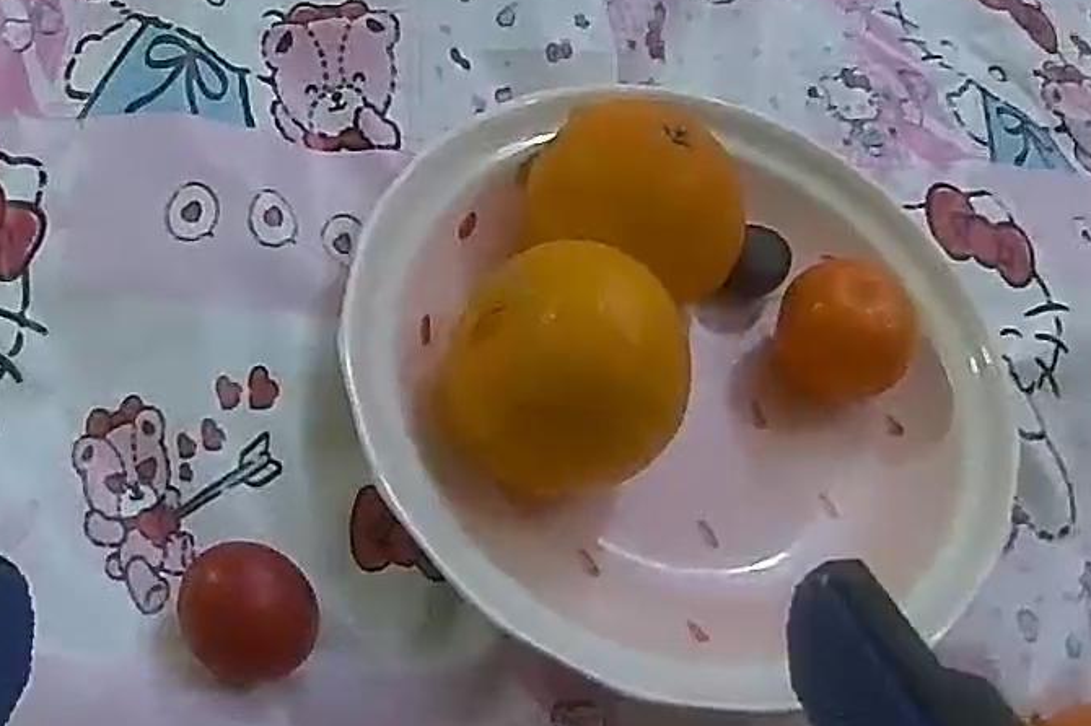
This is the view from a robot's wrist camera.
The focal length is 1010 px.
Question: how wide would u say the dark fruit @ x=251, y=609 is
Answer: 0.031 meters

